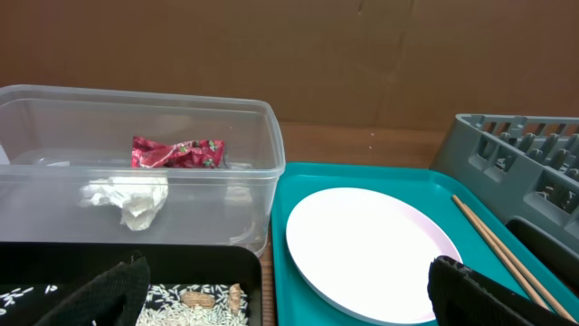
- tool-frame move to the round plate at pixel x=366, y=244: 87 mm right / 155 mm down / 188 mm forward.
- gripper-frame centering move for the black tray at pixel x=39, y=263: 205 mm left / 106 mm down.
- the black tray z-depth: 239 mm.
